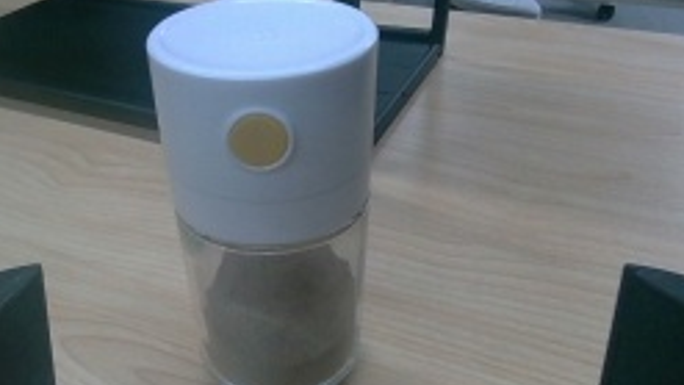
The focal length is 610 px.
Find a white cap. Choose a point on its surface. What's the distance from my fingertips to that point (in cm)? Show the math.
Where the fingertips would meet: at (321, 282), depth ≈ 11.2 cm
White cap: at (258, 56), depth ≈ 15.3 cm
Ahead = object depth - fingertip depth = 15.3 - 11.2 = 4.1 cm
Right of the fingertips ≈ -1.3 cm
Down from the fingertips ≈ -5.5 cm
Total distance = √(ahead² + right² + down²) = √(4.1² + (-1.3)² + (-5.5)²) = 7.0 cm
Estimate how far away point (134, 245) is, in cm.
32.2
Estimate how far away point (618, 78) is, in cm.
46.2
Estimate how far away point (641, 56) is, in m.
0.492
